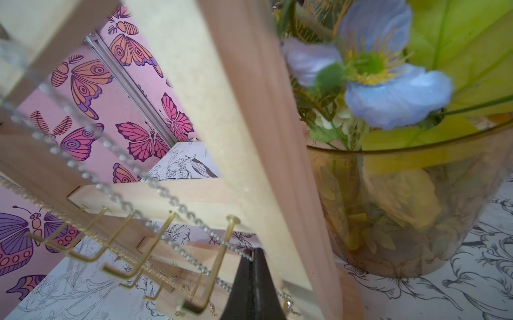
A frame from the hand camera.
[request] Need to align with the light wooden ladder-like stand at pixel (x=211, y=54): what's my horizontal and vertical correction (cm)? Roughly is fine.
[reply] 1 cm left / 9 cm up
